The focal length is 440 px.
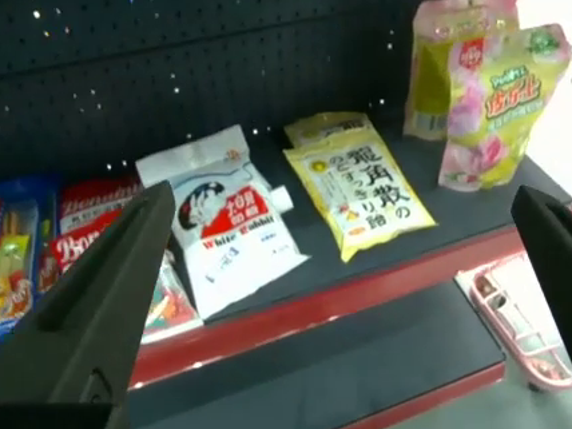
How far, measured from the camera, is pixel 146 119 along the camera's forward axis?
59.2 cm

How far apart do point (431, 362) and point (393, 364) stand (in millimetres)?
72

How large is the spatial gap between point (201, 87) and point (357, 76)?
231mm

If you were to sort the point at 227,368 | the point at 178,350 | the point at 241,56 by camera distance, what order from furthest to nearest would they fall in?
the point at 227,368, the point at 241,56, the point at 178,350

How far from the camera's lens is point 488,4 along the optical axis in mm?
561

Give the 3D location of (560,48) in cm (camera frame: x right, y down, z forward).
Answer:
(32.7, -19.8, 50.5)

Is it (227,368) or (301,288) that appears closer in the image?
(301,288)

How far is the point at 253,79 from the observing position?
600mm

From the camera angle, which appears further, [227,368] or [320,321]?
[227,368]

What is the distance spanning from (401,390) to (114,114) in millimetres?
657

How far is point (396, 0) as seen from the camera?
0.583 m

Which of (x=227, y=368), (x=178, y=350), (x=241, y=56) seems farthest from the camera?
(x=227, y=368)

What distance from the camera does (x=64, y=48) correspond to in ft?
1.642

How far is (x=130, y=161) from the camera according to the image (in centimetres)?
62.7

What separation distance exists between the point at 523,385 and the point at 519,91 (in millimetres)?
649

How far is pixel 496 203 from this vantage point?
1.858 ft

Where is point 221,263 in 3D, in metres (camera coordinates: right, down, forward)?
(-0.071, 0.054, 0.483)

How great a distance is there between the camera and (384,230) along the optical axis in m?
0.517

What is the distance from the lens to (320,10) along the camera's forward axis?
22.10 inches

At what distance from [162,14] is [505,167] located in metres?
0.464

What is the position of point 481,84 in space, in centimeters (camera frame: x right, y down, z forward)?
(22.3, -14.8, 48.9)

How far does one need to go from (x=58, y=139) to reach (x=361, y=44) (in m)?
0.422

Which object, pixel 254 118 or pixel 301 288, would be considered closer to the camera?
pixel 301 288
